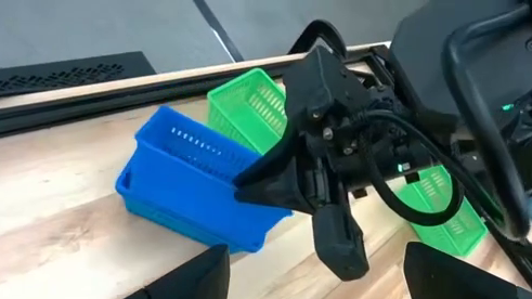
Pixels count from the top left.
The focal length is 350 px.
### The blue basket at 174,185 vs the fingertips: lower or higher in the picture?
In the picture, the blue basket at 174,185 appears higher than the fingertips.

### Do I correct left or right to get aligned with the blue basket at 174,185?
Left, no doubt.

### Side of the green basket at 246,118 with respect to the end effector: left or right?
Looks like left.

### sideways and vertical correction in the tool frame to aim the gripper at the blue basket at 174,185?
Move 11 centimeters to the left and 4 centimeters down.

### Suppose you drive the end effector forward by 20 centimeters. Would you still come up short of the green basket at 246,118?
yes

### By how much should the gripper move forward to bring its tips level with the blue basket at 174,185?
21 centimeters from the fingertips.

